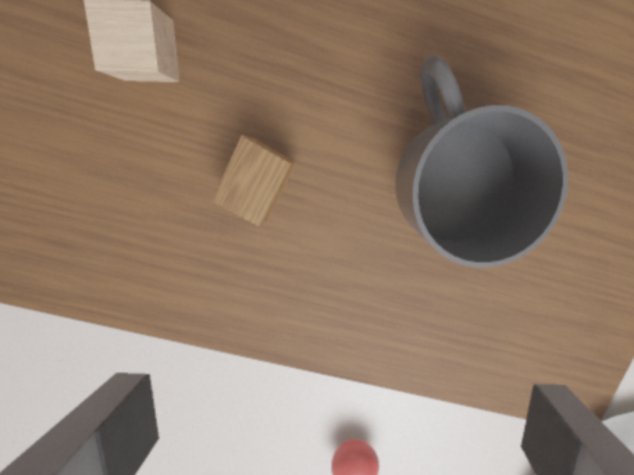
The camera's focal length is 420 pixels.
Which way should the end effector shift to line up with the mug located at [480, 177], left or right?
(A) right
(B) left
(A) right
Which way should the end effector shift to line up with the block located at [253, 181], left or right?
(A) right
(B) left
(B) left
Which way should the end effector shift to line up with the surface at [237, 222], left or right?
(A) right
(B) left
(B) left
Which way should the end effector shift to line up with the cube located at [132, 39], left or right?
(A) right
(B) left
(B) left
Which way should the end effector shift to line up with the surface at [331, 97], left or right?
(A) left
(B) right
(A) left
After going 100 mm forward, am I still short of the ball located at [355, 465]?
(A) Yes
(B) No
(A) Yes
